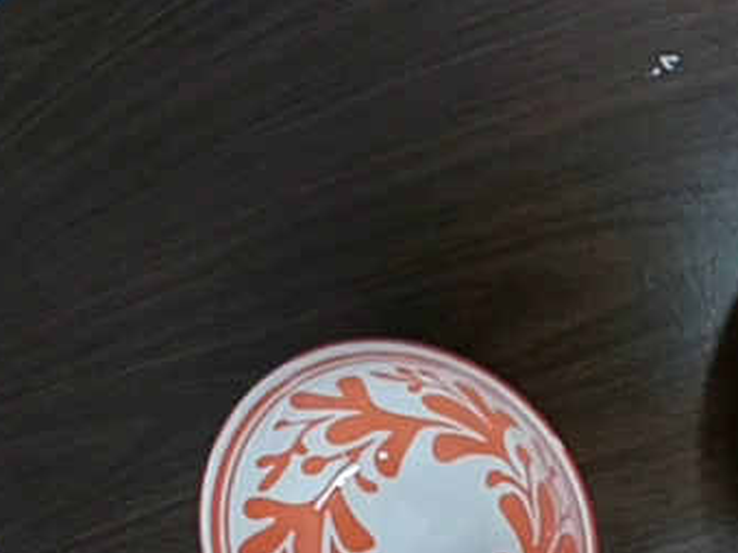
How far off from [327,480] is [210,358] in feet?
0.240

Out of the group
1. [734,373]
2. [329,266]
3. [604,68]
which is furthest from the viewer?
[329,266]

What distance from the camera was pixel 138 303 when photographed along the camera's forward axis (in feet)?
0.955

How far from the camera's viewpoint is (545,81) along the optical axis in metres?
0.238

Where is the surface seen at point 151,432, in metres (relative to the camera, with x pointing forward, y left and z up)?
(0.285, 0.090, -0.061)

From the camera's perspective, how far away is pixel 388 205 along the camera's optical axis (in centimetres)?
25.5

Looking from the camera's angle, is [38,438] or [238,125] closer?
[238,125]

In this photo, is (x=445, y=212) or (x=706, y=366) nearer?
(x=706, y=366)

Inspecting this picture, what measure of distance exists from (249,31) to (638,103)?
0.504 ft

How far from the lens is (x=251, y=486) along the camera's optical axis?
0.711ft

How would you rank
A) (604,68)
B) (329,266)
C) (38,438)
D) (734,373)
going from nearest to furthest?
(734,373) < (604,68) < (329,266) < (38,438)

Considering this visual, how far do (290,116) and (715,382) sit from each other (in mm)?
178

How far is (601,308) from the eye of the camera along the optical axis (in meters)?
0.226

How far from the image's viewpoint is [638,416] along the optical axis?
0.219m

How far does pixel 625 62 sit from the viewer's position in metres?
0.229

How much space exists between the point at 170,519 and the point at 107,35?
0.211m

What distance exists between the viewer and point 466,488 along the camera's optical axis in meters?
0.223

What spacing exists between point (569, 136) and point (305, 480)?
0.142 metres

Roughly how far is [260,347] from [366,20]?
0.417ft

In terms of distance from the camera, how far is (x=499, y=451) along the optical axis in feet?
0.698

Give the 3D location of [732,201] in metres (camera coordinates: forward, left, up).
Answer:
(0.213, -0.115, 0.026)

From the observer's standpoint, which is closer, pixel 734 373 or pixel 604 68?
pixel 734 373

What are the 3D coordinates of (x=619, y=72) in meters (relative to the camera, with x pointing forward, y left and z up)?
(0.230, -0.082, 0.070)
